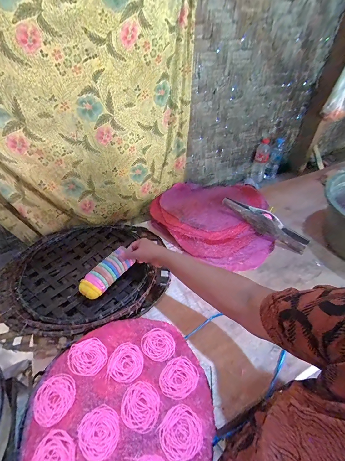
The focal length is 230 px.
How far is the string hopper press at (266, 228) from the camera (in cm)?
82.4
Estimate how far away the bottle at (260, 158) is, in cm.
120.6
